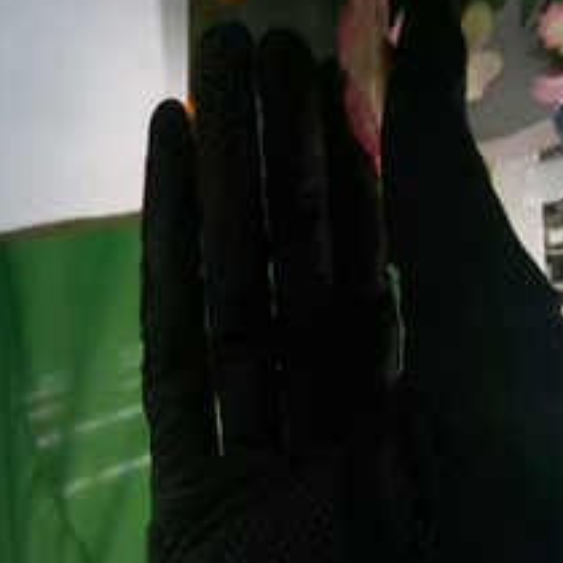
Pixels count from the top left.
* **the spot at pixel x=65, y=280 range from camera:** 1.09 meters
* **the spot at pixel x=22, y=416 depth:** 1.04 meters
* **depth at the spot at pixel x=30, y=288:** 1.06 meters
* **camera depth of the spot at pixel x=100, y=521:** 1.14 meters
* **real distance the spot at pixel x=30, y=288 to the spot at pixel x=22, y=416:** 0.24 meters
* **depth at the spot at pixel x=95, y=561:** 1.13 meters
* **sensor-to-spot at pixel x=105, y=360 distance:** 1.14 meters
